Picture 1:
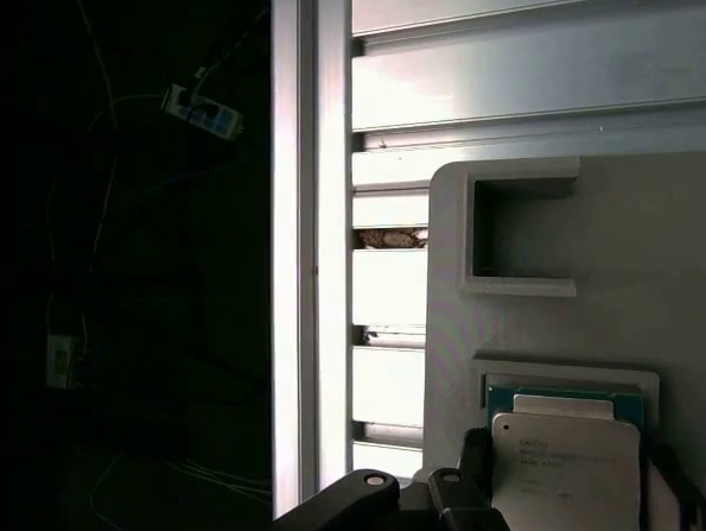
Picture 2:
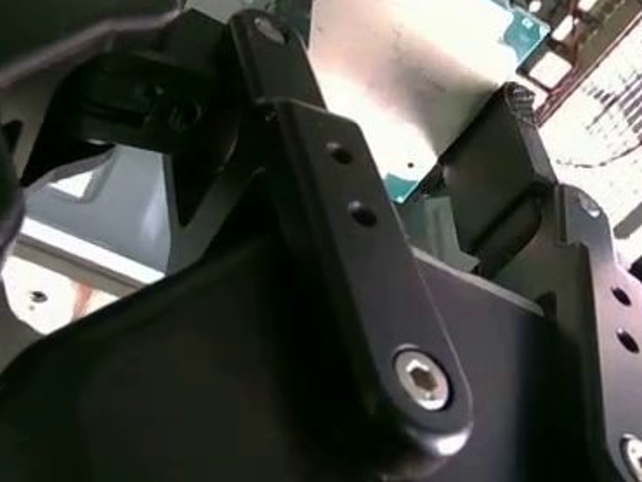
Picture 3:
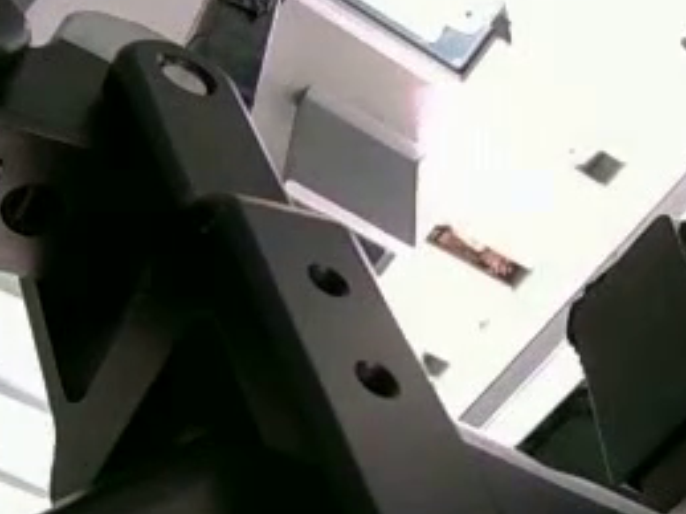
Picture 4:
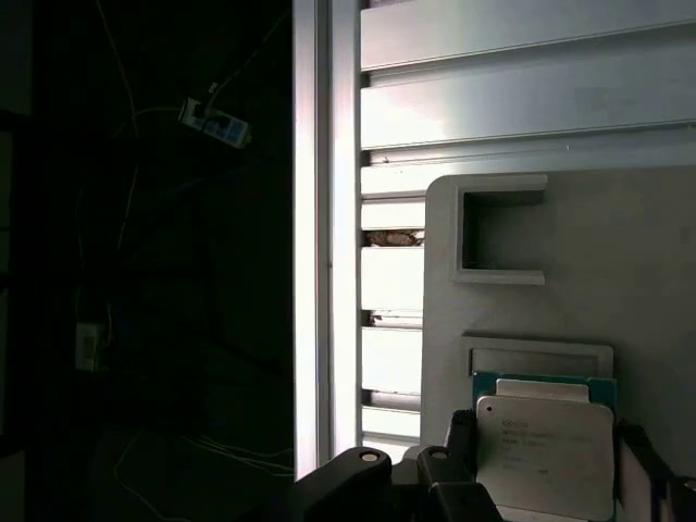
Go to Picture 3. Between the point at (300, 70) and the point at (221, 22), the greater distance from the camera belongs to the point at (300, 70).
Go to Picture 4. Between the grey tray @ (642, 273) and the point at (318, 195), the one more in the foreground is the grey tray @ (642, 273).
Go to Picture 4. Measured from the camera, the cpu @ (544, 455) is 14.7 cm away.
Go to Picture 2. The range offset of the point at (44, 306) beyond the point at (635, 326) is 36.7 cm.
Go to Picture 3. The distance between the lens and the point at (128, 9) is 25.1 cm.
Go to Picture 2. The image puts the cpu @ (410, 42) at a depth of 15.0 cm.
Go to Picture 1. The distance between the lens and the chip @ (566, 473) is 12.9 cm.
